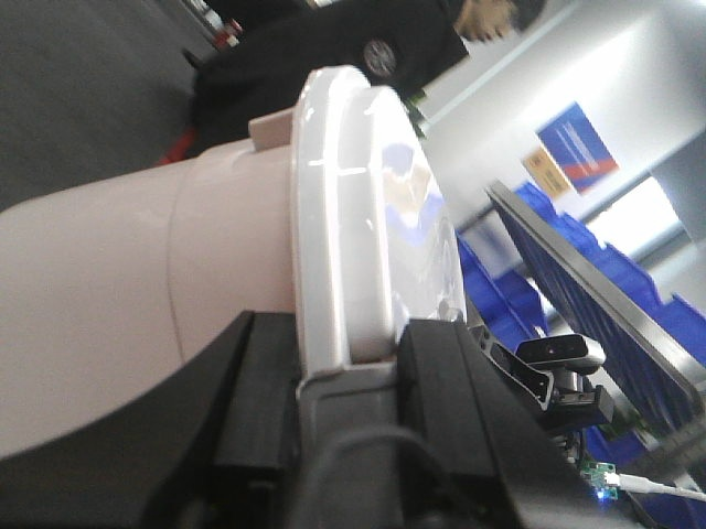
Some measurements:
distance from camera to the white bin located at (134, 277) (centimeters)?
14.4
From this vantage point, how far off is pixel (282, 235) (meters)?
0.128
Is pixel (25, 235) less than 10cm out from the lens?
Nope.
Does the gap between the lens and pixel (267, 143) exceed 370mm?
Nope.
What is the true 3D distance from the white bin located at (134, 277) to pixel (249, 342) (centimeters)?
5.6
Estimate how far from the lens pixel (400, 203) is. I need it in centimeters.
14.7
